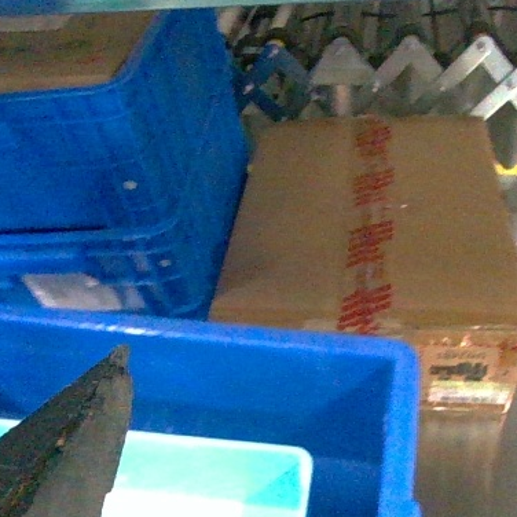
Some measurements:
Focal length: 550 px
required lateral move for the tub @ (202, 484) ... left
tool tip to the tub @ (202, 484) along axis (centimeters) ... 23.7
